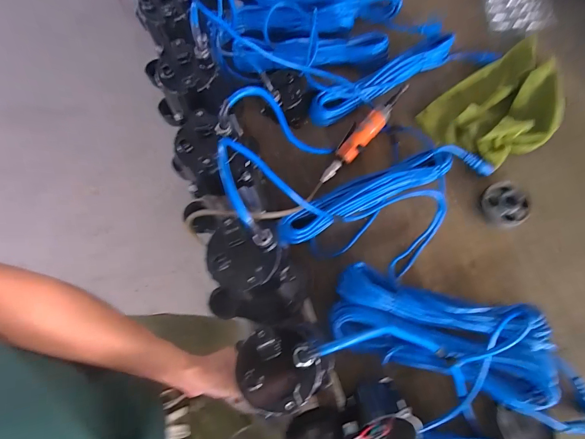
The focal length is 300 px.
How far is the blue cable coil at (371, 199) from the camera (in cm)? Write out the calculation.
Endpoints: (277, 232), (452, 161)
True size: about 35.5 cm
Apparent size = sqrt((452 - 277)^2 + (232 - 161)^2) = 189 px
Depth = focal length * true size / apparent size = 300 * 35.5 / 189 = 56.3 cm
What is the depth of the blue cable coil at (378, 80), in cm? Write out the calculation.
Endpoints: (309, 116), (452, 44)
True size: about 34.7 cm
Apparent size = sqrt((452 - 309)^2 + (116 - 44)^2) = 160 px
Depth = focal length * true size / apparent size = 300 * 34.7 / 160 = 65.1 cm
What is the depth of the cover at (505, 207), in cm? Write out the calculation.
Endpoints: (479, 204), (530, 204)
True size: about 9.8 cm
Apparent size = 530 - 479 = 51 px
Depth = focal length * true size / apparent size = 300 * 9.8 / 51 = 57.6 cm
